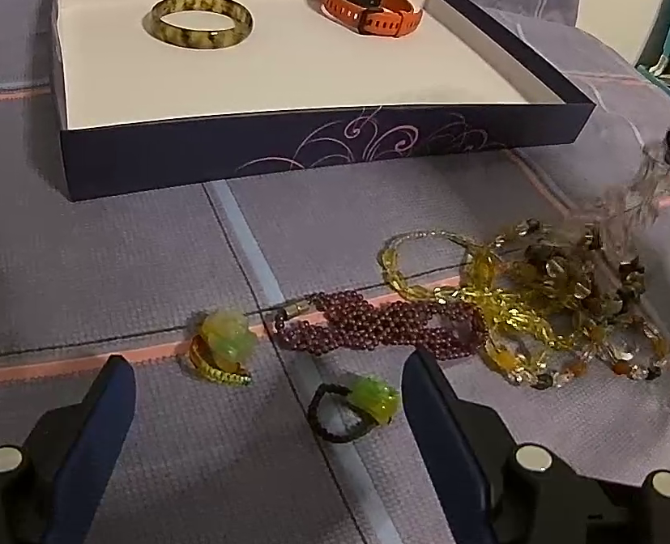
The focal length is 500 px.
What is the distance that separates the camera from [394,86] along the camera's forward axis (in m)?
0.271

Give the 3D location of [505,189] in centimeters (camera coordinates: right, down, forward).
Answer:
(8.7, -4.0, 23.8)

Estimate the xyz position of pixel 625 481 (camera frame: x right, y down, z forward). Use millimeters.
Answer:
(108, 77, 147)

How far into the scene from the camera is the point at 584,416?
0.162 m

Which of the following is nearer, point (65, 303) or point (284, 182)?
point (65, 303)

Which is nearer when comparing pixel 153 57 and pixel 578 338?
pixel 578 338

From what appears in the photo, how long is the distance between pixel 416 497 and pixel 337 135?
0.138m

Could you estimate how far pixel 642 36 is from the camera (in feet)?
2.412

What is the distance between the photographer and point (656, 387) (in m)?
0.179

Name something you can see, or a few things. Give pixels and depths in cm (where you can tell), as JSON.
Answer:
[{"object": "dark blue box", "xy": [322, 156], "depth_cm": 20.4}, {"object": "mottled bangle", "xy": [202, 23]}, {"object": "yellow-green ring", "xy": [224, 346]}, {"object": "purple bead bracelet", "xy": [378, 330]}, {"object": "black band", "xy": [350, 414]}, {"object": "orange watch", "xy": [370, 2]}]

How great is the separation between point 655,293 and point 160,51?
0.291 m

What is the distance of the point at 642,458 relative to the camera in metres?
0.155

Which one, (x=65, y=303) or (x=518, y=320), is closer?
(x=65, y=303)

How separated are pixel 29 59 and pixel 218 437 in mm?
221

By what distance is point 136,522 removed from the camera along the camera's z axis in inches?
4.17

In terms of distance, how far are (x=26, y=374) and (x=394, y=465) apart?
0.109 metres

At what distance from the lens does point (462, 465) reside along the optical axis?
8.3 cm

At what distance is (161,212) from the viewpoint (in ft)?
0.560
